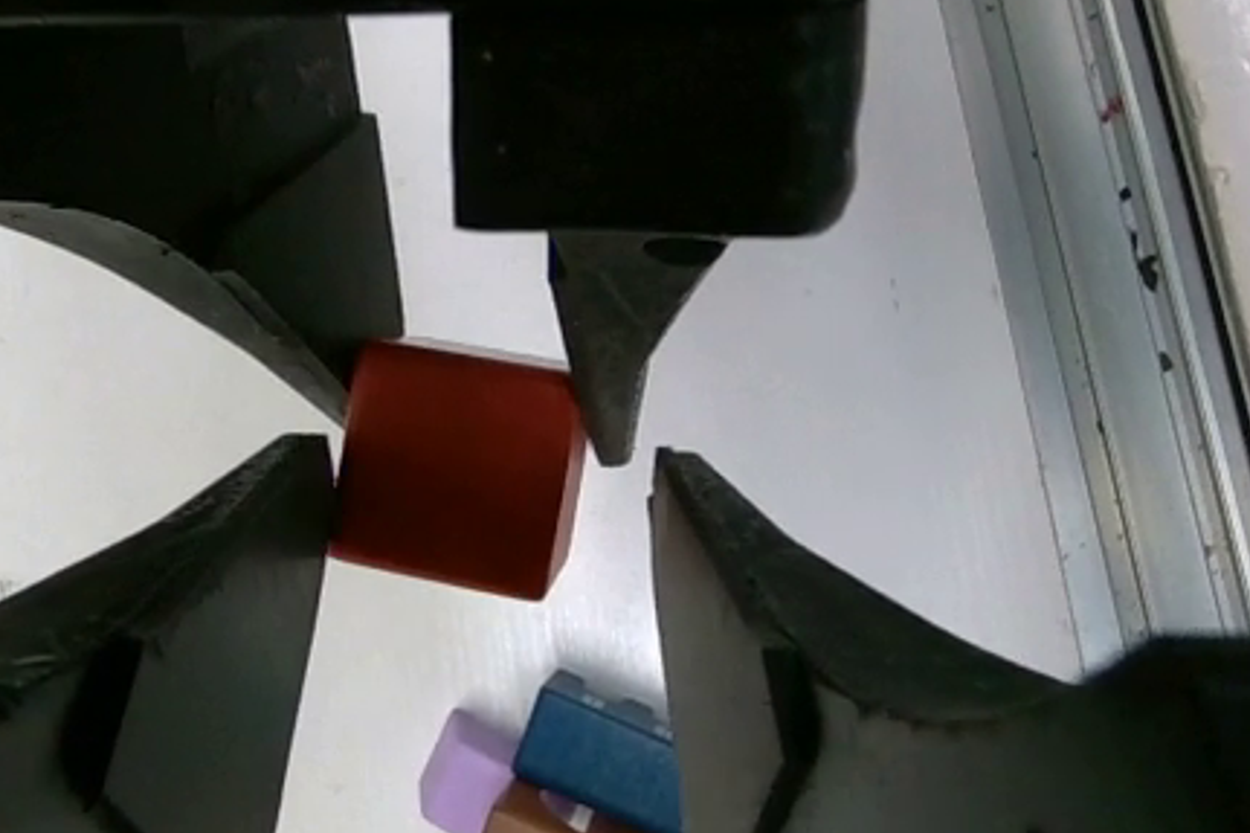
Q1. Is the breadth of the red block located at 465,442 smaller than 0.06 m? Return a boolean.
A1. True

Q2. What's the length of the vector from the red block located at 465,442 to the blue block located at 601,753? (in m)
A2. 0.242 m

Q3. Which one is more in the foreground, the blue block located at 601,753 or the red block located at 465,442?
A3. The red block

